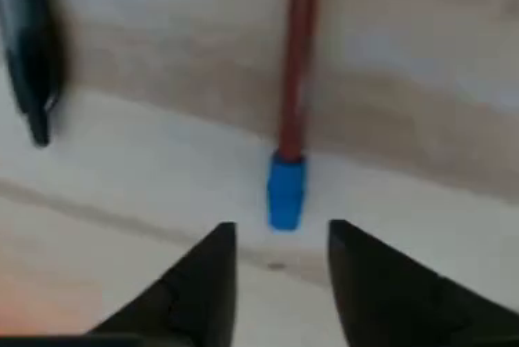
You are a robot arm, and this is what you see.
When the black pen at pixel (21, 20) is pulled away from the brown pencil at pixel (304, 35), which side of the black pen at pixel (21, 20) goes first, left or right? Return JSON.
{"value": "left"}

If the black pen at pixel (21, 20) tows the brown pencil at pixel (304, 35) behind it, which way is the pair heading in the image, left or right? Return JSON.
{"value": "left"}

